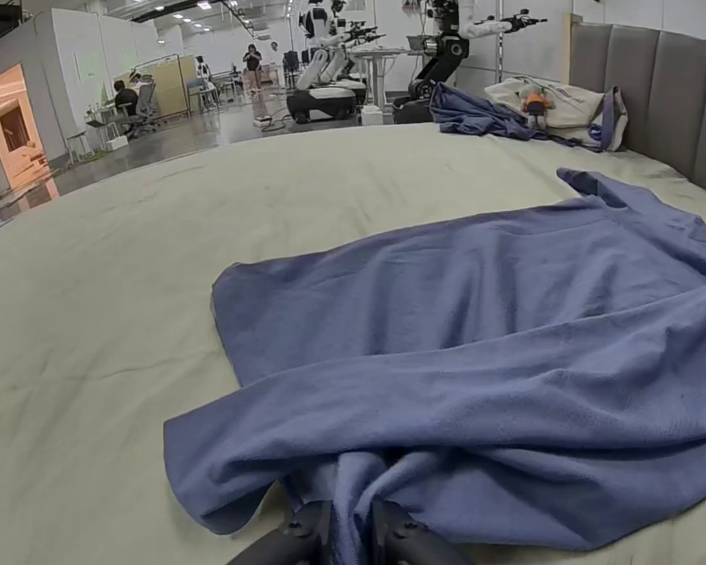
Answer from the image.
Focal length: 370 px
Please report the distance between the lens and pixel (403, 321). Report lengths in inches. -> 9.0 inches
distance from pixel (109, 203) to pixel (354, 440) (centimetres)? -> 69.5 centimetres
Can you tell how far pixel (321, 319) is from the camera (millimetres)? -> 233 millimetres
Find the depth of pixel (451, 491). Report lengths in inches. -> 5.0 inches
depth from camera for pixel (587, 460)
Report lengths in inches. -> 5.1 inches
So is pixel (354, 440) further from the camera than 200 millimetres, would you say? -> no
